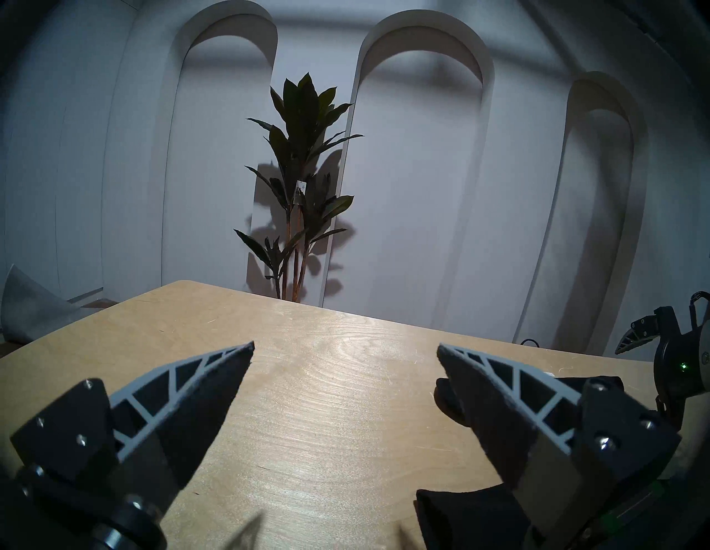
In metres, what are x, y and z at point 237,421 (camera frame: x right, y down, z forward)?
(-0.099, 0.131, 0.223)

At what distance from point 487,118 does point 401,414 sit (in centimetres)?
173.6

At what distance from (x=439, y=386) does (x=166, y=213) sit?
7.325 ft

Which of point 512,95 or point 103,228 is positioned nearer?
point 512,95

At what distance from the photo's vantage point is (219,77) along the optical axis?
1.64m

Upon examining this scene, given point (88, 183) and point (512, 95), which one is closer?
point (512, 95)

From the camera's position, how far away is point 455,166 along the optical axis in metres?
1.66

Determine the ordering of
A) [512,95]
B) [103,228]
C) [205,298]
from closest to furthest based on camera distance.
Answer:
[205,298], [512,95], [103,228]

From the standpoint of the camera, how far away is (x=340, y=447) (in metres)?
0.22

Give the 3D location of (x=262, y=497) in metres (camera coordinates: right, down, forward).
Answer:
(-0.060, 0.153, 0.161)

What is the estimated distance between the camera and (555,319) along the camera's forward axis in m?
1.81

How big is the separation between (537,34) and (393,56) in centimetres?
93.9

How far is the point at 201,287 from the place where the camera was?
1.651ft

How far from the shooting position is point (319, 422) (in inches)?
9.44

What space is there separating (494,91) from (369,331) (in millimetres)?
1682

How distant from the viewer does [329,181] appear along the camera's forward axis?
60.08 inches

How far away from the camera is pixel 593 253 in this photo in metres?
1.69

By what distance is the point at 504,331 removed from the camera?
168.5 centimetres

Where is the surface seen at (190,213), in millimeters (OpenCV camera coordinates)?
(-1152, -432, 1859)

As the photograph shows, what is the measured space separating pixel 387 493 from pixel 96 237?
2.49 m

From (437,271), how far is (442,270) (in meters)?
0.03

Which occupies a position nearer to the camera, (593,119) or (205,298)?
(205,298)

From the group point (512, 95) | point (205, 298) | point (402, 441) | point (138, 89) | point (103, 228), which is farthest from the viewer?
point (103, 228)
